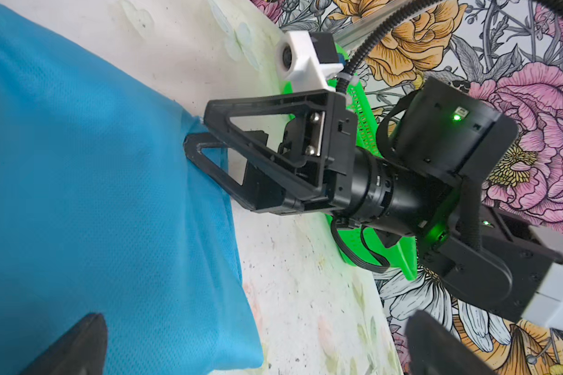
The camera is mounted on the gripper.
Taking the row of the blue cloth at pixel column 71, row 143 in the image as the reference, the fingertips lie below it.
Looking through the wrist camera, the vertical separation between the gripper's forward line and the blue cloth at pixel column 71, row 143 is 22 mm up.
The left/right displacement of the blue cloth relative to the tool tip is 96 mm left.
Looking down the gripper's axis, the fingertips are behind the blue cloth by 82 mm.
